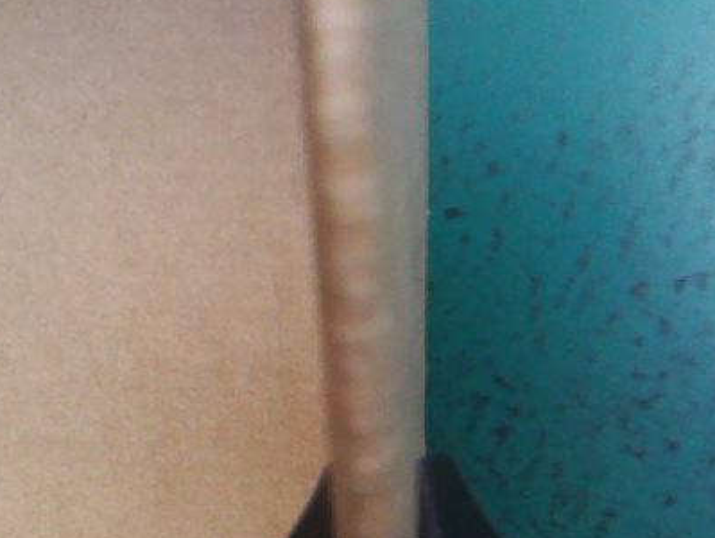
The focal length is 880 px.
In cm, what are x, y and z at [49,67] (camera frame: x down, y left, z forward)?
(-3.7, 5.6, 16.5)

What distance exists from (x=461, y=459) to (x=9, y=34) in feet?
0.465

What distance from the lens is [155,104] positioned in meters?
0.164

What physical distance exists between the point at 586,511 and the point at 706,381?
42mm

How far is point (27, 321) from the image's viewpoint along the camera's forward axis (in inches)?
7.04

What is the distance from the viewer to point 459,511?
0.100 meters

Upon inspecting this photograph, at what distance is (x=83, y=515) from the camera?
0.188m

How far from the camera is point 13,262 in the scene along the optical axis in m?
0.176

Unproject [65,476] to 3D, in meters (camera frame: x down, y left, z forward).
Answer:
(0.043, 0.061, 0.187)

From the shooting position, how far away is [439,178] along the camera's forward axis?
0.239 metres

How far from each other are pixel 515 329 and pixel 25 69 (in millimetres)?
127

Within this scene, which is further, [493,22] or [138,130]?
[493,22]

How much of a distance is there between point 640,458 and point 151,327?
0.115 metres

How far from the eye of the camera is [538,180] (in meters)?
0.226

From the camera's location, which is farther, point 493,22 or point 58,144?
point 493,22

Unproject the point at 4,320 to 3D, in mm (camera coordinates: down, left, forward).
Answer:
(10, 71, 179)

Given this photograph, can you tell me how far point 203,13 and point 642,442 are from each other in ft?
0.442

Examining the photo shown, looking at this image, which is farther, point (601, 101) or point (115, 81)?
point (601, 101)

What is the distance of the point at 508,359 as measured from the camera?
22.3 cm

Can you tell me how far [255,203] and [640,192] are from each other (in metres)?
0.100

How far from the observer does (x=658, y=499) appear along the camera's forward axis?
0.201m
